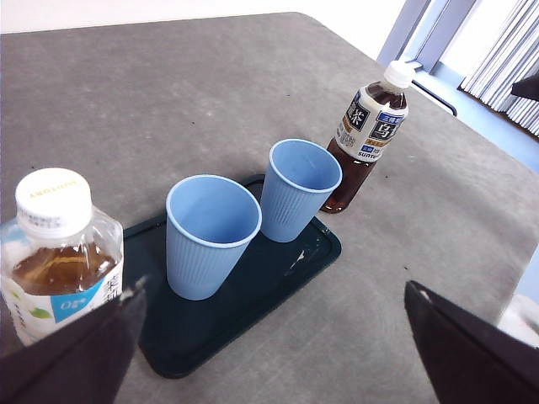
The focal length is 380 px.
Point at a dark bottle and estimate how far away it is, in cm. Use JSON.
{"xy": [368, 126], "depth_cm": 44.2}
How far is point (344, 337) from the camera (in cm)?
41.7
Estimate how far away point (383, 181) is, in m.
0.642
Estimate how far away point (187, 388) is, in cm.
33.4
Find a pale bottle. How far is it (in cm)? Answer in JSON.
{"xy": [55, 253], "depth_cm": 18.6}
